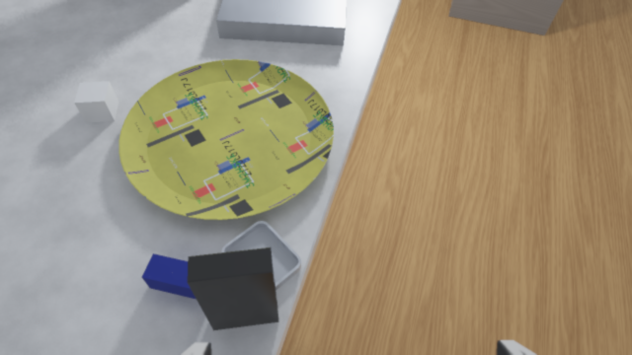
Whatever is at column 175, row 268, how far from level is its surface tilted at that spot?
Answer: 0°
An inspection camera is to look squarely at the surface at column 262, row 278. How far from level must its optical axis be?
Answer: 1°
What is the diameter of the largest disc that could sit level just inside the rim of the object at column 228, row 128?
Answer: 10.2in
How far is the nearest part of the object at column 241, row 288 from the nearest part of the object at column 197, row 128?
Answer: 3.5in
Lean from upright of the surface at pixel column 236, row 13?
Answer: 90°
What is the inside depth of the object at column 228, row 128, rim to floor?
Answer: 0.5in
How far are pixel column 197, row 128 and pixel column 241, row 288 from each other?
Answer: 10.9in
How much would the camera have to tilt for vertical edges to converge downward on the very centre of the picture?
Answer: 36°
